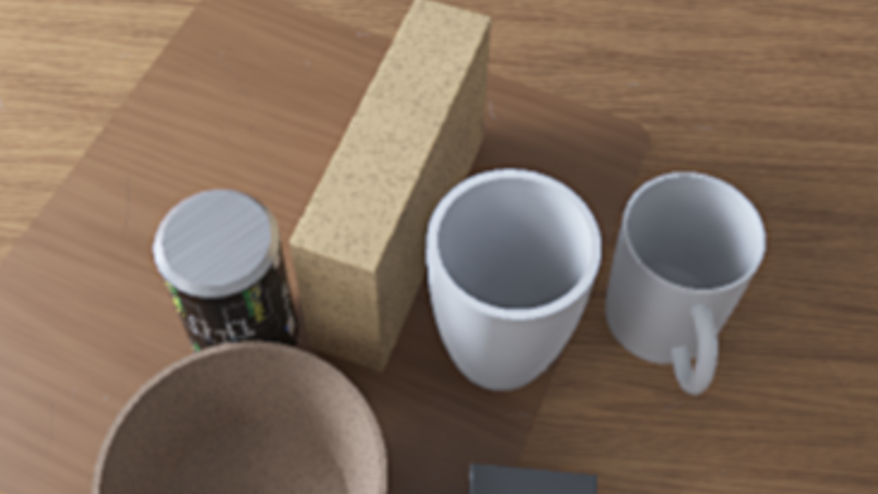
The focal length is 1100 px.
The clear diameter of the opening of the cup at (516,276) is 81 mm.
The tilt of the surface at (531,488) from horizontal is 0°.
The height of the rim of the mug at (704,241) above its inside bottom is 97 mm.
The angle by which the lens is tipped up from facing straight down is 30°.
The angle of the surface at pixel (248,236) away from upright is 90°.
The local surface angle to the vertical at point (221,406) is 18°.
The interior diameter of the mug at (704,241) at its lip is 74 mm.
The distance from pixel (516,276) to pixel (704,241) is 117 mm.
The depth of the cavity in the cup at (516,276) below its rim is 124 mm.
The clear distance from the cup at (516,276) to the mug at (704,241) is 23 mm.
